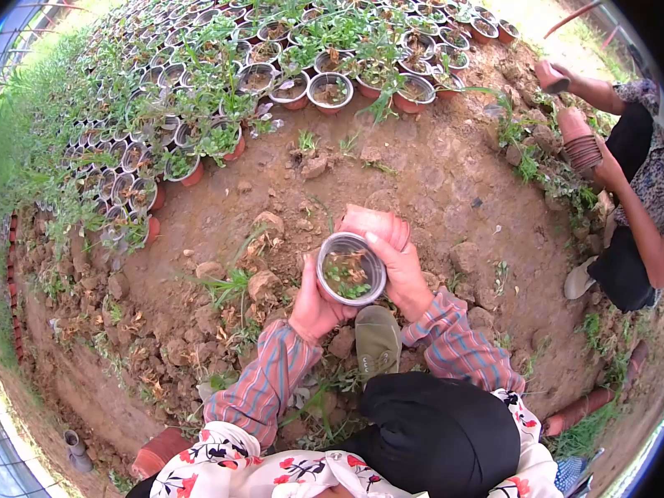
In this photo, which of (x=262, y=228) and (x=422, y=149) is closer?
(x=262, y=228)

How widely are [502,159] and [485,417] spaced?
0.65 metres

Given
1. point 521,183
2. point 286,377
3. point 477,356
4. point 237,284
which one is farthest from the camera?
point 521,183

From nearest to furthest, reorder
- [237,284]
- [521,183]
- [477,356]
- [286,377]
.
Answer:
1. [477,356]
2. [286,377]
3. [237,284]
4. [521,183]

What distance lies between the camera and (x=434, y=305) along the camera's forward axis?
30.8 centimetres

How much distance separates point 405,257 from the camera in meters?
0.34

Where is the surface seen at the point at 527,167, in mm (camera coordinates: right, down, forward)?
(514, -219, 492)

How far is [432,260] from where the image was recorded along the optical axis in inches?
21.81

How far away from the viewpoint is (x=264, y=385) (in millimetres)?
324

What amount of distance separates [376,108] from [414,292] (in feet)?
1.10

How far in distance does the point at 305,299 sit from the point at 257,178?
1.147 ft

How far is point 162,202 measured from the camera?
0.56 m

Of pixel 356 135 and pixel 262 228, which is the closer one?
pixel 262 228

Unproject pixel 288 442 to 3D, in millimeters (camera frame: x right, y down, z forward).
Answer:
(-102, 504, 518)

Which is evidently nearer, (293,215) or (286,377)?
(286,377)

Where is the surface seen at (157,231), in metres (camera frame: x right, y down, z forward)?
(-0.460, -0.053, 0.560)

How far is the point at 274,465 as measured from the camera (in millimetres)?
202

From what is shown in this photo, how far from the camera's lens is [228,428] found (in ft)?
0.82

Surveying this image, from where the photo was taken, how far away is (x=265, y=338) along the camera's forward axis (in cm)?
35.7

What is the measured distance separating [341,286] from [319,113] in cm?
44.4

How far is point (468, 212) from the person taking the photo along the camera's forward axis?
55.5cm

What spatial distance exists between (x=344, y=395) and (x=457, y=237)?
0.45 m

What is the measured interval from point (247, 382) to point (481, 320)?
50.6 cm
